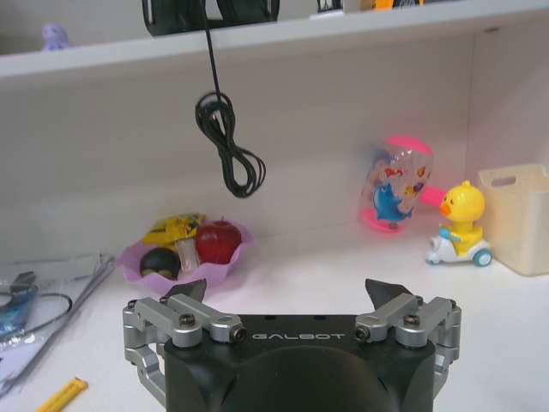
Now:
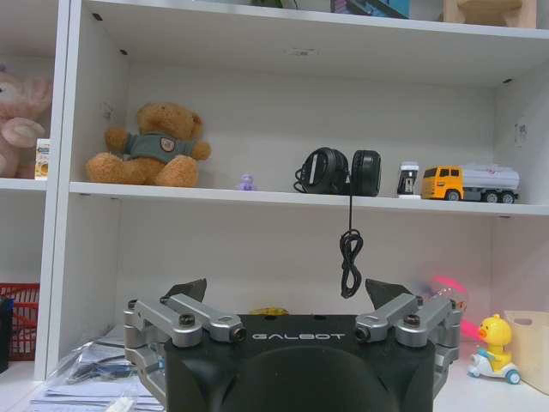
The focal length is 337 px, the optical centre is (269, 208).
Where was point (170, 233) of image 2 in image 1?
[16, 142]
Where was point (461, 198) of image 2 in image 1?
[418, 3]
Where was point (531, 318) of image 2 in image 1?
[515, 175]
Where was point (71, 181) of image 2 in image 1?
out of view
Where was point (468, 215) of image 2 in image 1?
[439, 38]
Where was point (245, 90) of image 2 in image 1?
out of view
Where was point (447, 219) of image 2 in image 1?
[408, 49]
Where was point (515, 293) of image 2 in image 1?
[499, 142]
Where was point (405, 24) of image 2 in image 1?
out of view
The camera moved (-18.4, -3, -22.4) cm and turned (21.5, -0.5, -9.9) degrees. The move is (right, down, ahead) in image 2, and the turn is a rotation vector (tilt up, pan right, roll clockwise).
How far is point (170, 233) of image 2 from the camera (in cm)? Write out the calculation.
Match in image 1: (16, 142)
Lens distortion: small
With the camera's turn undone = (16, 142) rotated by (-21.5, 0.5, 9.9) degrees = (31, 228)
Disparity in x = 31 - 170 = -139 px
Pixels from centre = 31 - 269 = -238 px
Depth = (focal length × move right - pixels from centre × move ahead) / disparity = (337 × (-18.4) - (-238) × (-22.4)) / (-139) = (-6200.8 - 5331.2) / (-139) = -11532 / (-139) = 83.0 cm
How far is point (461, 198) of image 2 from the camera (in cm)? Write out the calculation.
Match in image 1: (418, 3)
Lens distortion: small
With the camera's turn undone = (418, 3) rotated by (-21.5, 0.5, 9.9) degrees = (422, 173)
Disparity in x = 422 - 461 = -39 px
Pixels from centre = 422 - 269 = 153 px
Depth = (focal length × move right - pixels from centre × move ahead) / disparity = (337 × (-18.4) - 153 × (-22.4)) / (-39) = (-6200.8 - (-3427.2)) / (-39) = -2773.6 / (-39) = 71.1 cm
